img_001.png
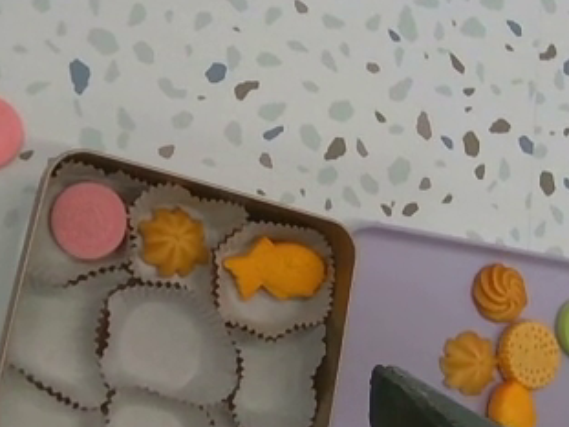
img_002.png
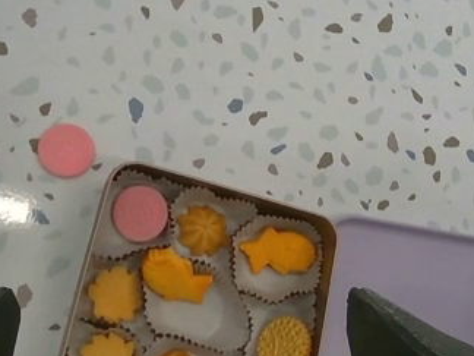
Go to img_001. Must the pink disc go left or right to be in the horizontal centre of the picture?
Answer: right
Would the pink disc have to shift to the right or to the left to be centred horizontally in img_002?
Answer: right
